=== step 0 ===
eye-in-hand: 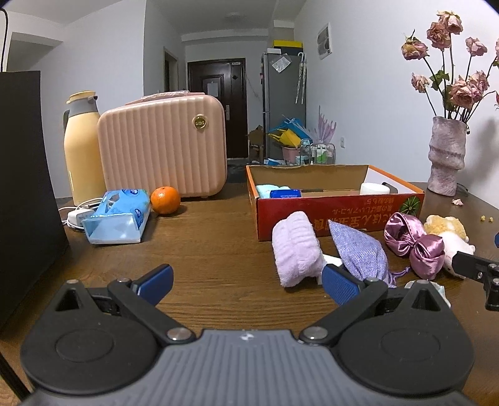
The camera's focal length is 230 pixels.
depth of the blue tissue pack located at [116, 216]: 33.5 cm.
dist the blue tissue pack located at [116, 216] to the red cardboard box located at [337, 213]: 35.4 cm.
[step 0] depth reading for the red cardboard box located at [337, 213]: 34.8 cm.
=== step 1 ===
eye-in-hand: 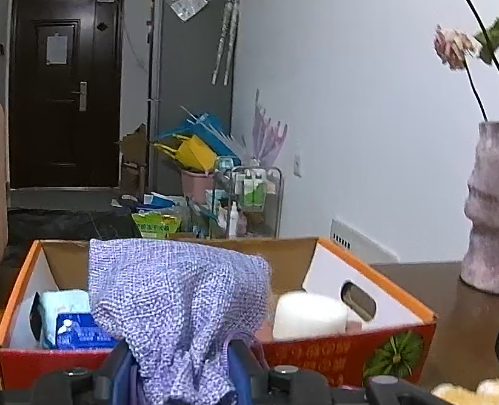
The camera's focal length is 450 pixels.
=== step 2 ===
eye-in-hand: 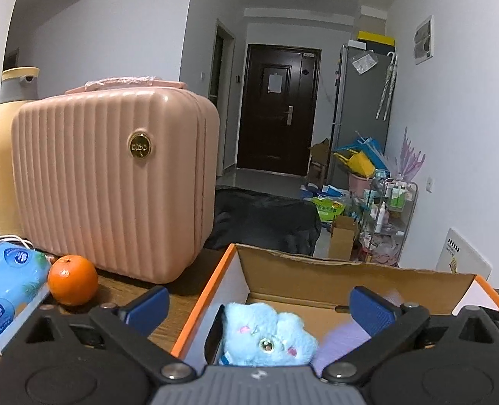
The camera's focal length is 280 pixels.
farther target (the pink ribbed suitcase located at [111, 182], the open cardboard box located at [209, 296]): The pink ribbed suitcase.
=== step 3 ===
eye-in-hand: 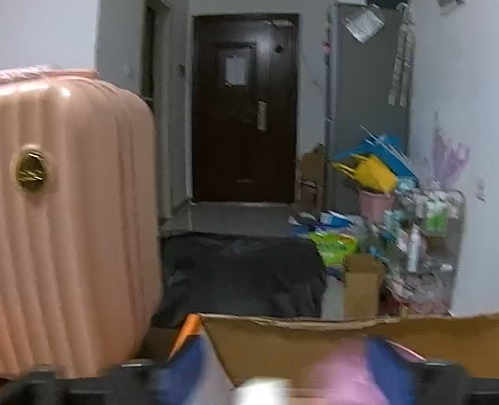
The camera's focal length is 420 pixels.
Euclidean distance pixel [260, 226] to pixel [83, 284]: 363.5 cm.
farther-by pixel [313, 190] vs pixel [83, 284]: 391.3 cm.
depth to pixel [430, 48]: 219.3 cm.
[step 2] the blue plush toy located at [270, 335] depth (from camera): 22.2 cm.
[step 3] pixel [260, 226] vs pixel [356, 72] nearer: Pixel [356, 72].
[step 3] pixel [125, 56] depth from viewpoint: 285.5 cm.
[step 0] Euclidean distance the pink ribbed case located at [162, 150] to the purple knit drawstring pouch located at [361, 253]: 43.6 cm.
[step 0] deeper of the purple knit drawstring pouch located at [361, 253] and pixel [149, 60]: Pixel [149, 60].
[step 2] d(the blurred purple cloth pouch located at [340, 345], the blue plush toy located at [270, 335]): 7.4 cm.
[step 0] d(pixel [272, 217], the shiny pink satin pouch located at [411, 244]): 21.6 cm.
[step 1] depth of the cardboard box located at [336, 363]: 31.1 cm.
